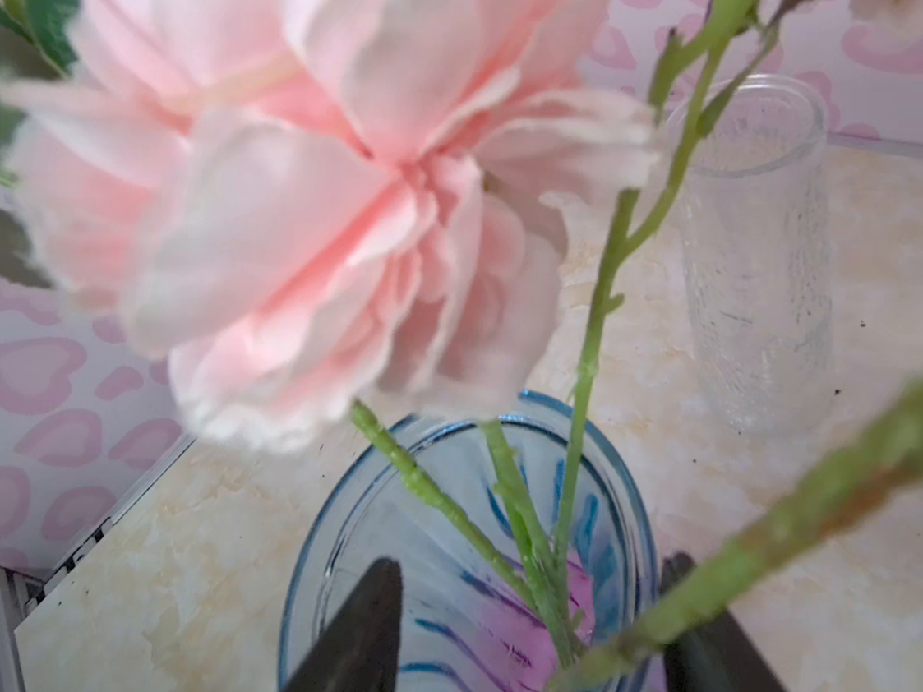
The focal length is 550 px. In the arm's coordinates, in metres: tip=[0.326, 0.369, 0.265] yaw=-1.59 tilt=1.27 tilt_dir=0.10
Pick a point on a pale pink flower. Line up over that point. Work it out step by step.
Pale pink flower: pixel (308, 134)
Where the gripper would land: (518, 587)
Gap right in the picture ≈ 0.007 m (as if seen from straight overhead; perspective puts the point's pixel left of the landing spot)
Gap up in the picture ≈ 0.016 m
Picture right, in the arm's axes = (cos(yaw), sin(yaw)) = (cos(-1.59), sin(-1.59)) = (-0.019, -1.000)
Picture up, in the arm's axes = (-sin(yaw), cos(yaw)) = (1.000, -0.019)
Move = gap right · picture right + gap up · picture up = 0.007 · (-0.019, -1.000) + 0.016 · (1.000, -0.019) = (0.016, -0.007) m
Goal = tip + move = (0.326, 0.369) + (0.016, -0.007) = (0.342, 0.362) m
Distance to move = √(0.016² + (-0.007)²) = 0.017 m
Lined up already (within 0.02 m)? 0.017 < 0.02, so yes
